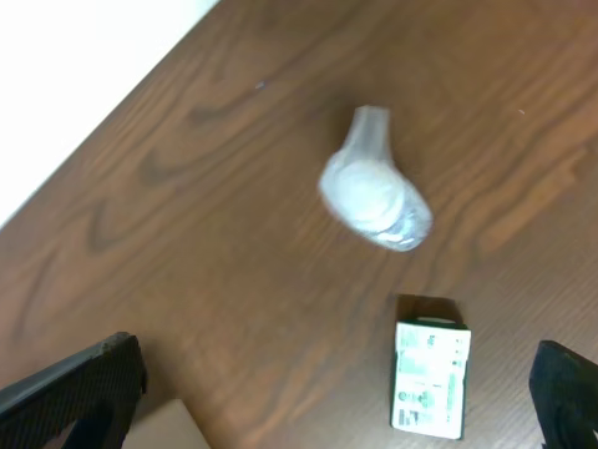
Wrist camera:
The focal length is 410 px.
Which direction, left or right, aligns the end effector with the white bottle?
right
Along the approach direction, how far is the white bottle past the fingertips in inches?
Something like 5.2 inches.
